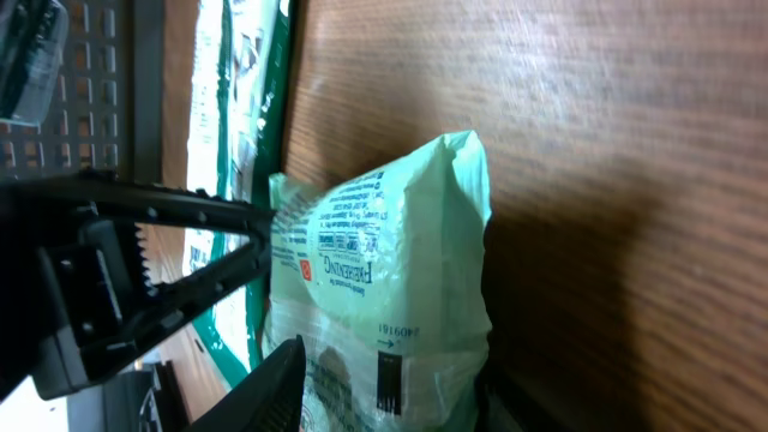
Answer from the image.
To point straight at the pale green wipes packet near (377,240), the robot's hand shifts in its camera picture up.
